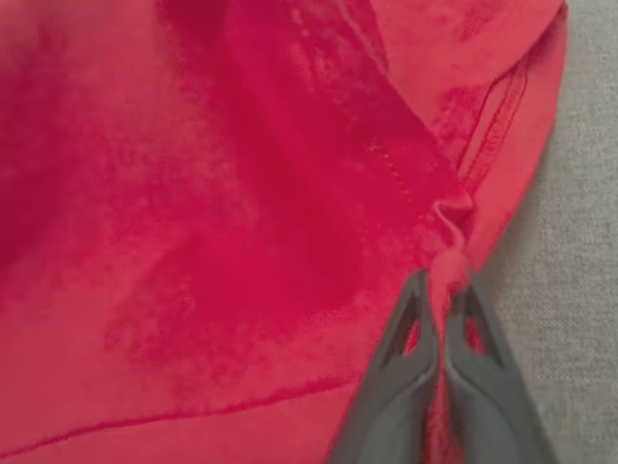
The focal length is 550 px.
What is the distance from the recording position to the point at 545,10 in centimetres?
20.2

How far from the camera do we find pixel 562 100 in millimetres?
179

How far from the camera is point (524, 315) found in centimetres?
12.3

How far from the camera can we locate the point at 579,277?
0.413ft

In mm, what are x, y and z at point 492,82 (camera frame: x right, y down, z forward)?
(61, -51, 180)

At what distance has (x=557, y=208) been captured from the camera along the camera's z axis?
0.144 meters

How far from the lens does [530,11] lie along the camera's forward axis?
20.3cm

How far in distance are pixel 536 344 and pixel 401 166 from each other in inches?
2.19

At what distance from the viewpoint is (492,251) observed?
140mm

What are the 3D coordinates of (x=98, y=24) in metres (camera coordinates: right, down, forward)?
(-0.046, -0.047, 0.144)

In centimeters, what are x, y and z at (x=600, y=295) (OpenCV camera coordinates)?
(6.9, 1.5, 12.0)

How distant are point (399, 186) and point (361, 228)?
0.015m

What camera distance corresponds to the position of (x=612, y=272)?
12.4 cm

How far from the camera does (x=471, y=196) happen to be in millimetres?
144
